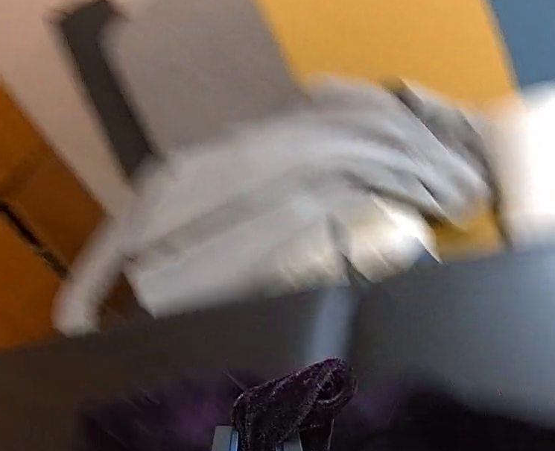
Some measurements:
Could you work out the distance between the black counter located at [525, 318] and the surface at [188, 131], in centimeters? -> Looks like 82.5 centimeters.
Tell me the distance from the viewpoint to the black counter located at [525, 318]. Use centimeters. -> Roughly 28.8 centimeters.
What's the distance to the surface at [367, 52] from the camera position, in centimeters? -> 78.7 centimeters.
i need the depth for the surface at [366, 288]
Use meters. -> Approximately 0.389 meters.
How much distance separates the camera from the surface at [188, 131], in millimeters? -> Estimated at 976 millimeters.
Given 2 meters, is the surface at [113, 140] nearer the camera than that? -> yep
